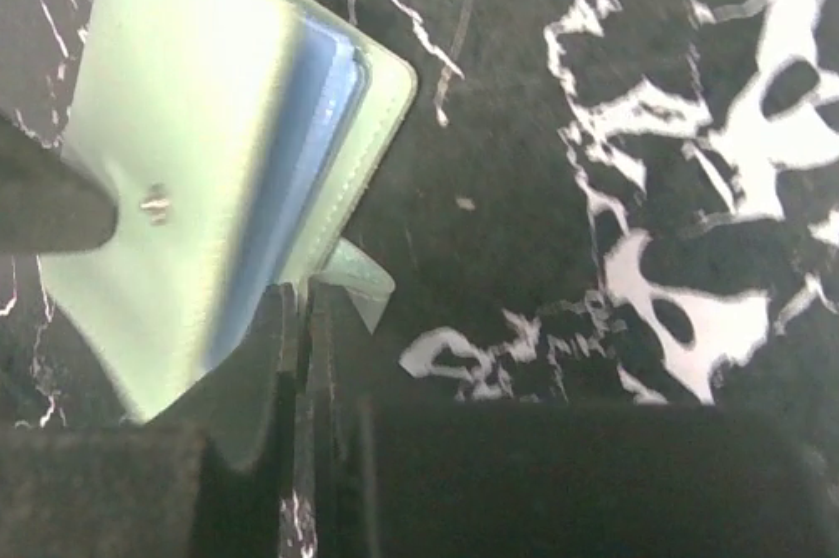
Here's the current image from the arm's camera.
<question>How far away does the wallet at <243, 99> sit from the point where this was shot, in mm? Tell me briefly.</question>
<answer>Close to 134 millimeters.</answer>
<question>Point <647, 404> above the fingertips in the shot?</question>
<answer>No.</answer>
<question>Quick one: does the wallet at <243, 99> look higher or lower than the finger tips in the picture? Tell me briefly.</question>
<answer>In the picture, the wallet at <243, 99> appears higher than the finger tips.</answer>
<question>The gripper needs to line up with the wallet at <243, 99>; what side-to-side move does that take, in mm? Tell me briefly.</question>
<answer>Looks like 12 millimeters left.</answer>
